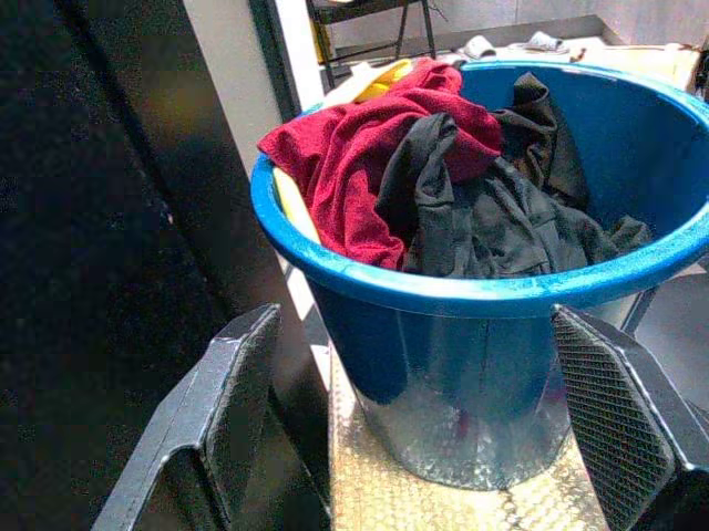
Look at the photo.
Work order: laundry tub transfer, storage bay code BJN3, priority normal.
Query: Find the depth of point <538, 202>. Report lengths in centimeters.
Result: 36.8 centimeters
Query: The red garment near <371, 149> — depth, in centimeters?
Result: 30.7 centimeters
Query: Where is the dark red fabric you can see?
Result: In the blue tub
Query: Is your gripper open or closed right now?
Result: Your question is about my gripper, and it is open, with its two fingers spread wide apart.
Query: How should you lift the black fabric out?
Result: Pinch a loose fold and lift it slowly straight up, so it doesn't drag the other fabrics along.
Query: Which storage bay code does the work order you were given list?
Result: The work order lists storage bay code BJN3.
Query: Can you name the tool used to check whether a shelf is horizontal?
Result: A spirit level
